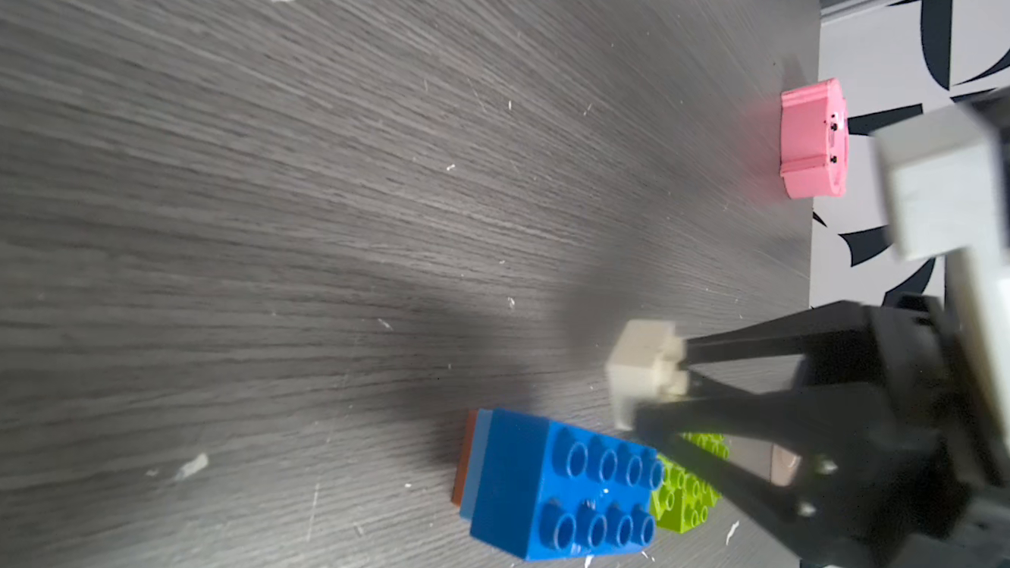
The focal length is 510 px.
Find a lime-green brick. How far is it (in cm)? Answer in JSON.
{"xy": [683, 498], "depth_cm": 28.4}
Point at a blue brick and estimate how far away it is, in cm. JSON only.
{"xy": [562, 485], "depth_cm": 15.1}
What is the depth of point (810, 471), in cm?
16.7
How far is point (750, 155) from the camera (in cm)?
42.7
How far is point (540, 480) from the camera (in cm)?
14.5
